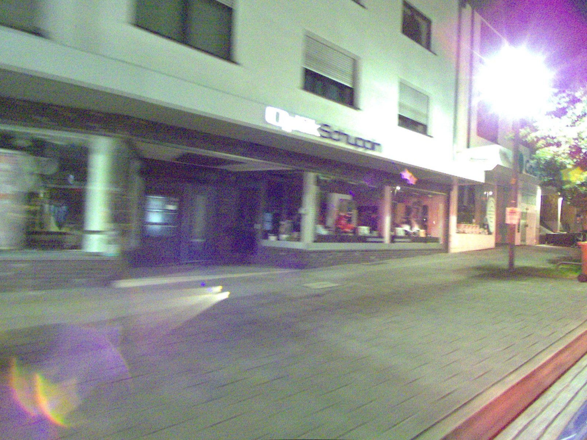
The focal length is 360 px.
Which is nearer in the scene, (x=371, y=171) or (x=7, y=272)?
(x=7, y=272)

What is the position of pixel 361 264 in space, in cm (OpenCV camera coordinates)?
(191, 120, 1006)

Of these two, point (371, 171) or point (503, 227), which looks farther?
point (503, 227)

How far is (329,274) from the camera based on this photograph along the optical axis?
8.42m

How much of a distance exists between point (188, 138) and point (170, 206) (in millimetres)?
2786

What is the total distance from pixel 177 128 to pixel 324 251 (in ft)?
15.7

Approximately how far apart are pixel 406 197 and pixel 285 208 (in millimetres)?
5179

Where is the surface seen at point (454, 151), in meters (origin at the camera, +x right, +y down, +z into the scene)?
(6.31, -2.59, 13.94)

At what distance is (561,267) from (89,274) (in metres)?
11.8

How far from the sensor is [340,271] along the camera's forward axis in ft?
29.0

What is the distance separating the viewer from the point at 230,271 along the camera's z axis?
8.28 m

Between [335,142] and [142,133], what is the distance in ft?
13.2

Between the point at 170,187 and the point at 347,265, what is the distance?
16.8 feet

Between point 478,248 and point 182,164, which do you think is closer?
point 182,164

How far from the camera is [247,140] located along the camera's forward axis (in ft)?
27.0

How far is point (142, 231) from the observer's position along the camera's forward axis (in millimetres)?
9284

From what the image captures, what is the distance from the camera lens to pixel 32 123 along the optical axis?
617cm

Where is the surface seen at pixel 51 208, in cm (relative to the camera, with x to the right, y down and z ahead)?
(-1028, -48, 1596)

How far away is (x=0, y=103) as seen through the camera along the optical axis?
19.9 feet

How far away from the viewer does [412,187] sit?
12.3m

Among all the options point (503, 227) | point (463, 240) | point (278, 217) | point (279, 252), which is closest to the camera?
point (279, 252)

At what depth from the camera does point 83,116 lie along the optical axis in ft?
21.2

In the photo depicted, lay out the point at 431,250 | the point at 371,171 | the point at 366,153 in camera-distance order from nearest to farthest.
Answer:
the point at 366,153
the point at 371,171
the point at 431,250
